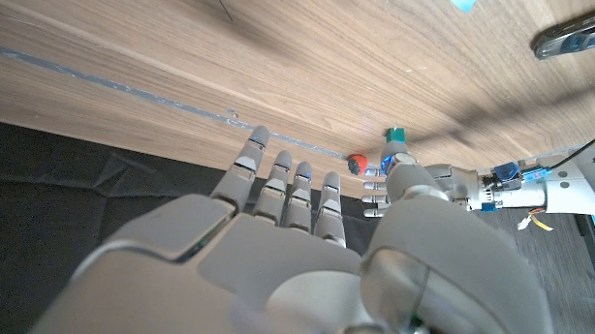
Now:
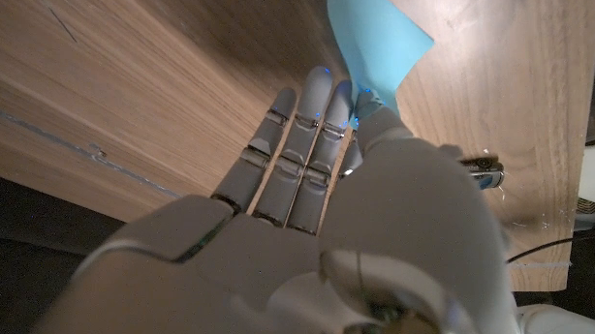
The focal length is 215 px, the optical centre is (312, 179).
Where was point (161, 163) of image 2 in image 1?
[278, 110]
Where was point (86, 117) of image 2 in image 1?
[229, 86]
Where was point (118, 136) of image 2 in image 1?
[249, 95]
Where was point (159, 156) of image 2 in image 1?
[277, 104]
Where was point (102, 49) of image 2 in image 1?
[250, 20]
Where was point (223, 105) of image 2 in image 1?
[340, 35]
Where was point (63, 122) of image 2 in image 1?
[212, 96]
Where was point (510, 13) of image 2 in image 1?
out of view
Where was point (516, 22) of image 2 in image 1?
out of view
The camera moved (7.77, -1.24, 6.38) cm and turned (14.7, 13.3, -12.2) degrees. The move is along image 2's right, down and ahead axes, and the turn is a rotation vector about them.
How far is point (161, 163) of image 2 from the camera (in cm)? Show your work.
Same point in image 1: (278, 110)
Lens distortion: small
Corrected for the turn = (278, 110) rotated by (-14.7, -13.3, 12.2) degrees = (237, 154)
Parallax in x = 237 - 161 = 76 px
Pixels from centre = 237 - 312 = -75 px
Depth = (focal length · move right - pixels from centre · move ahead) / parallax = (215 · 7.77 - (-75) · 6.38) / 76 = (1670.55 - (-478.5)) / 76 = 2149.05 / 76 = 28.3 cm
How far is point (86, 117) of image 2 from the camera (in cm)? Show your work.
Same point in image 1: (229, 86)
Lens distortion: small, but non-square pixels can throw off triangulation
Estimated depth ≈ 23.4 cm
